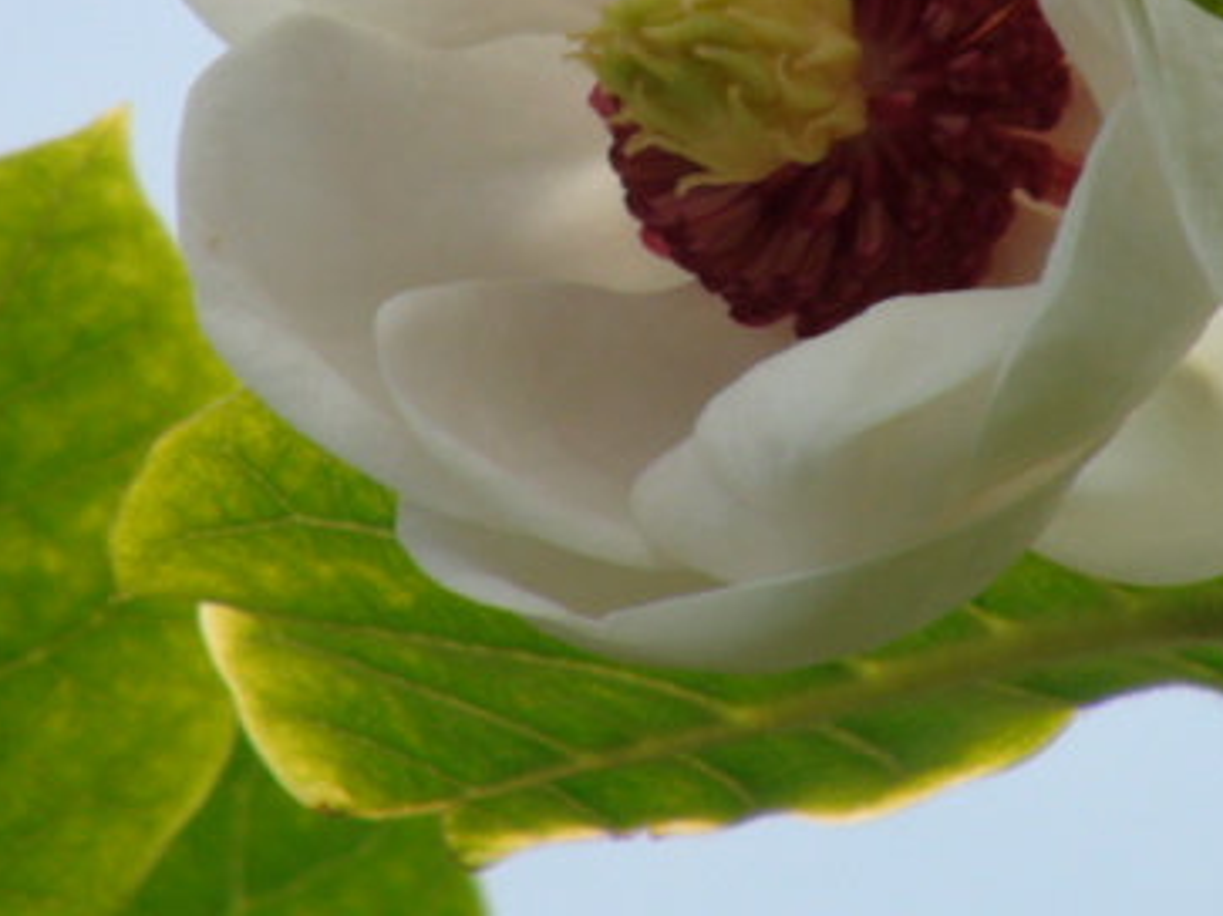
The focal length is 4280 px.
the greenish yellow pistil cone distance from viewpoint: 291 mm
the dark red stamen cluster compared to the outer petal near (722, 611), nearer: The outer petal
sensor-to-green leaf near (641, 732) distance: 307 mm
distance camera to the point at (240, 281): 270 mm
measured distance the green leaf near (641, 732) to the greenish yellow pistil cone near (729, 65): 51 mm
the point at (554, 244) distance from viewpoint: 294 mm
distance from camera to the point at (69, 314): 330 mm
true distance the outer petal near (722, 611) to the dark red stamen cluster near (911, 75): 78 mm
